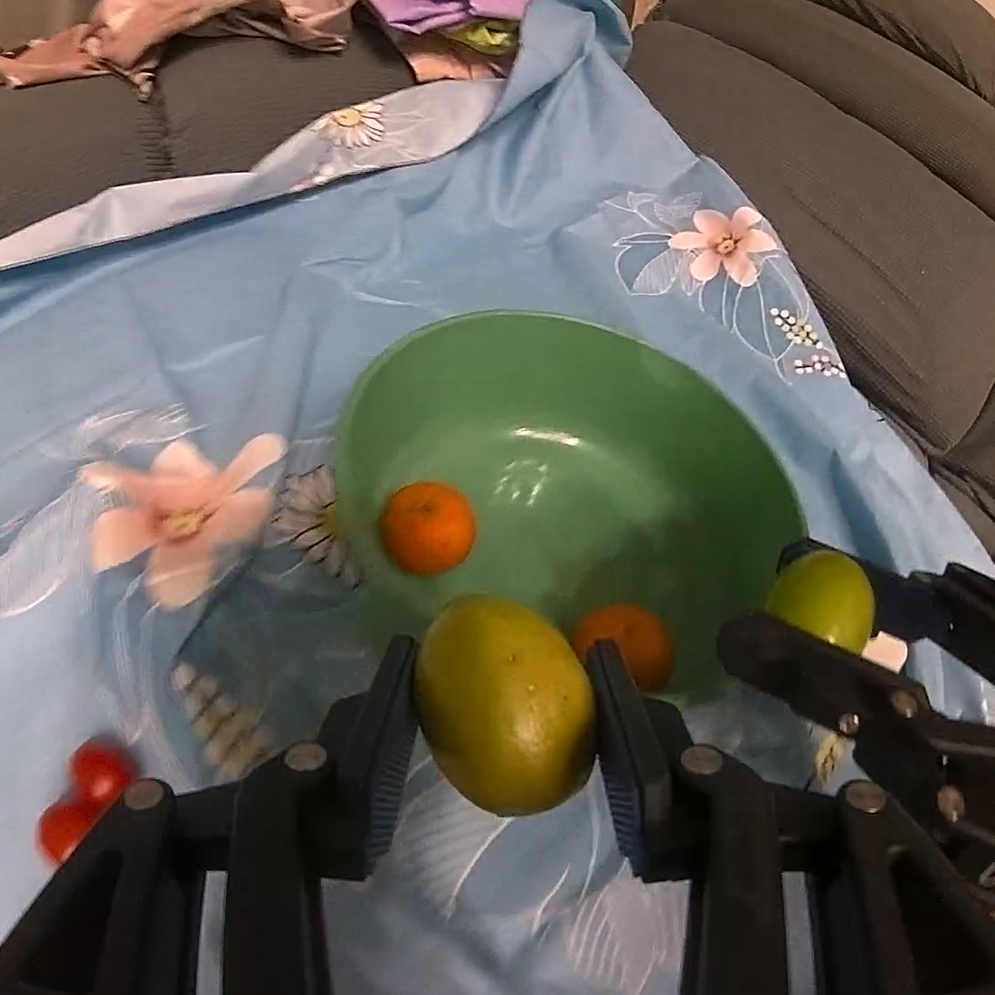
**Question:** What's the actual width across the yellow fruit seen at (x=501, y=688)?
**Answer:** Maybe 0.032 metres.

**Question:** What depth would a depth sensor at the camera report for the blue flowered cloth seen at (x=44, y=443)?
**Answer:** Roughly 0.233 metres from the viewpoint.

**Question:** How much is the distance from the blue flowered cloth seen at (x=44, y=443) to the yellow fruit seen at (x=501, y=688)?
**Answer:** Approximately 0.310 metres.

